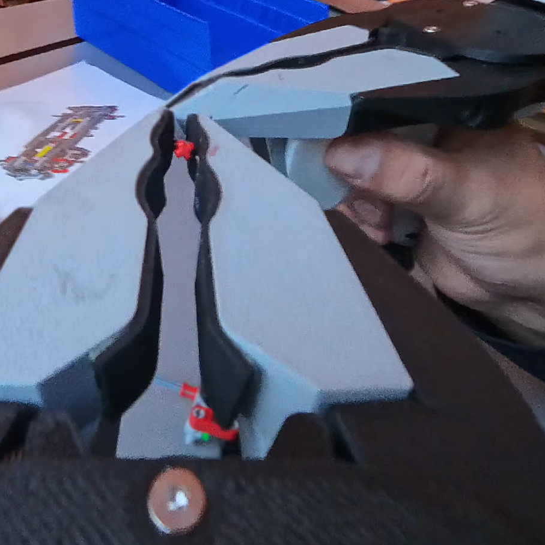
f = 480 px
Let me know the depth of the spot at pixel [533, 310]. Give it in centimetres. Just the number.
25.2
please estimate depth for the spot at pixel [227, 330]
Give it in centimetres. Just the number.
7.5
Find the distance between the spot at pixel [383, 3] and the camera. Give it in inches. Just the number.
30.1
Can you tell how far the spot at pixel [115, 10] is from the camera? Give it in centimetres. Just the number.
50.6
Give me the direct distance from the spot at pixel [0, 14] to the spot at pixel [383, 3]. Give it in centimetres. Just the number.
61.0
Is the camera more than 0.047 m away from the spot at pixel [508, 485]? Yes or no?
yes
